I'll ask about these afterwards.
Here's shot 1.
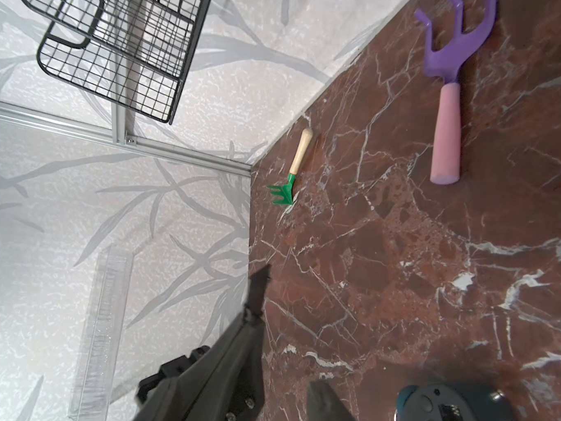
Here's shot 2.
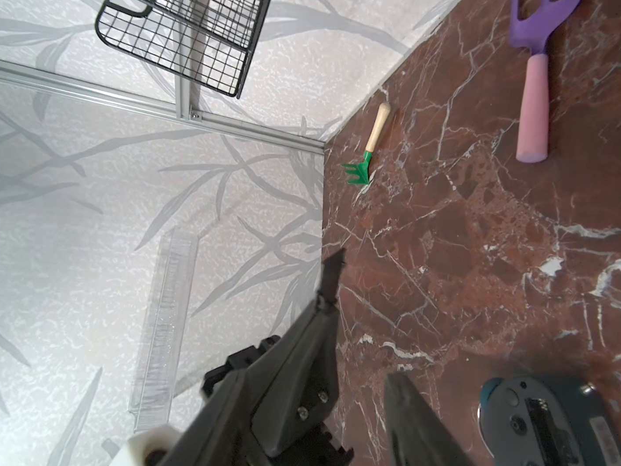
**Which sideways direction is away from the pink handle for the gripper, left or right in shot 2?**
left

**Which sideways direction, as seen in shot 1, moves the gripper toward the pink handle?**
right

